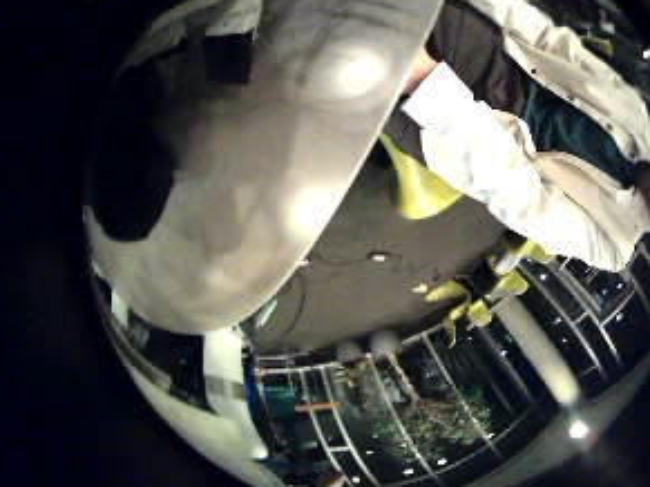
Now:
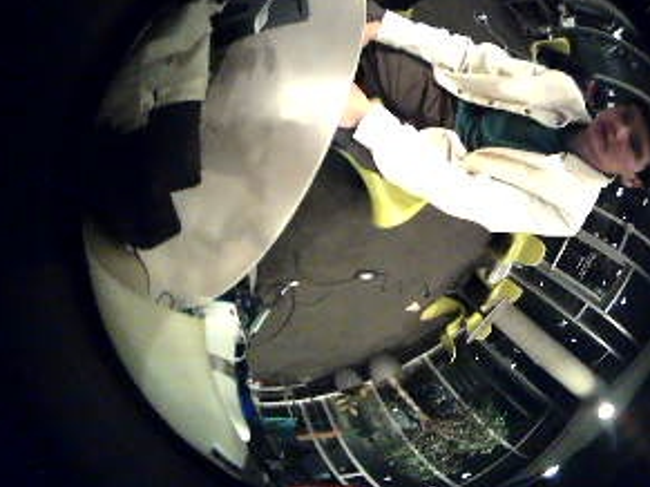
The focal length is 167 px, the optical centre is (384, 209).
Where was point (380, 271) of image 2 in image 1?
[394, 253]
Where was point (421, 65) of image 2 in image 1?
[489, 28]
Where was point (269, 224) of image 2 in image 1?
[266, 267]
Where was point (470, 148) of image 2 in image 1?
[540, 147]
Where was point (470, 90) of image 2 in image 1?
[546, 74]
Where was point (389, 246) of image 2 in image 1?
[406, 228]
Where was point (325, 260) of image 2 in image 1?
[337, 240]
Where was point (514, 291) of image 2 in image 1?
[521, 284]
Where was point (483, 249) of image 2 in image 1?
[497, 238]
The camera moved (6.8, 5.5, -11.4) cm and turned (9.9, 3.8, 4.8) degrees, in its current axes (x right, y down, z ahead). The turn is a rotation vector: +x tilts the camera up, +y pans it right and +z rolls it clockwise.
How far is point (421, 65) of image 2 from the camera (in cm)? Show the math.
Same point in image 1: (489, 28)
Lens distortion: too large to triangulate
Estimated depth: about 37.9 cm
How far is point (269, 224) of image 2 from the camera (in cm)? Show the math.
Same point in image 1: (266, 267)
Lens distortion: too large to triangulate
Estimated depth: about 21.6 cm
